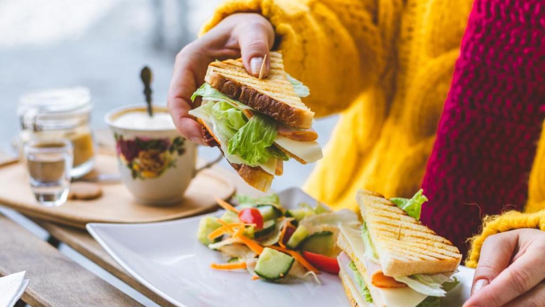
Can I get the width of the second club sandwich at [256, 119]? 0.112 metres
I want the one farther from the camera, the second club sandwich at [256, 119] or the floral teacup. the floral teacup
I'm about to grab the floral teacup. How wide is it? 0.074 metres
